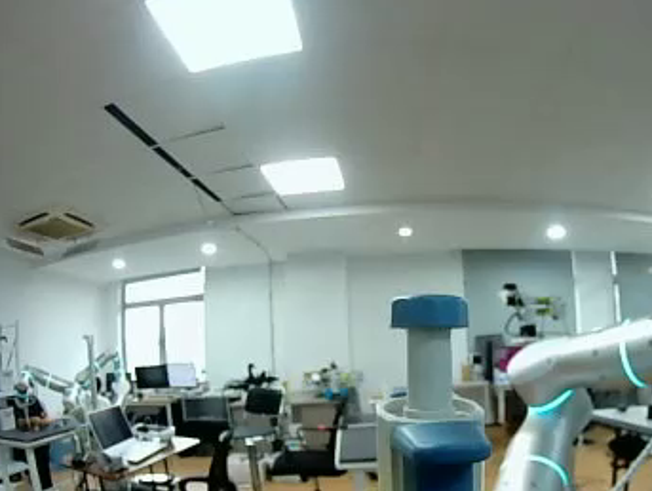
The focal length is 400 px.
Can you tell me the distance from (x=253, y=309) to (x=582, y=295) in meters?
4.664

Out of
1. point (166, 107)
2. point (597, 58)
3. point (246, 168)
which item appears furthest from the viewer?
point (246, 168)

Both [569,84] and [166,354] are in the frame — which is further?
[166,354]

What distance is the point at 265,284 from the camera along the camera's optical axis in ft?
18.318

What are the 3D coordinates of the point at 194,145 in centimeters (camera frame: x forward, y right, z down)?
(272.1, -94.6, -73.6)

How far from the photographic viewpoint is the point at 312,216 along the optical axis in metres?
4.030

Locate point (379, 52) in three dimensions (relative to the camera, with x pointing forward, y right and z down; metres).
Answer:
(1.908, 0.206, -1.005)

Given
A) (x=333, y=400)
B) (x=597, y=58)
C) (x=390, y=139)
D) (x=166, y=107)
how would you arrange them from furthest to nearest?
1. (x=333, y=400)
2. (x=390, y=139)
3. (x=166, y=107)
4. (x=597, y=58)

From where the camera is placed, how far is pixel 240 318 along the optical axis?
552.4 cm

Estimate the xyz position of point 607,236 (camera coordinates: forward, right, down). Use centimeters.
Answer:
(437.9, 359.2, -29.9)

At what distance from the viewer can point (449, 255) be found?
5311 mm

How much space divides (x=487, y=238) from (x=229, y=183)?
3231mm

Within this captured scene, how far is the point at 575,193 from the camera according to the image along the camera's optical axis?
3.397m

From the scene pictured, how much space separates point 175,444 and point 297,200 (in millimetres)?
2470

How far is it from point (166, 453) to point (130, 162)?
6.626 ft

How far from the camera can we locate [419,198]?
390.8 centimetres

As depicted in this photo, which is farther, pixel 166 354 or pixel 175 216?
pixel 166 354

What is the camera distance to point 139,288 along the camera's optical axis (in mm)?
6127

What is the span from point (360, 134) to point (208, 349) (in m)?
3.979

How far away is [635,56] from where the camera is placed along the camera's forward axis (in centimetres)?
151.0

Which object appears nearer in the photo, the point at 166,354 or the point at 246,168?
the point at 246,168

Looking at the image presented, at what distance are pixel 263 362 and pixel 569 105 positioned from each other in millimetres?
4634

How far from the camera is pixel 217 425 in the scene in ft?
16.137
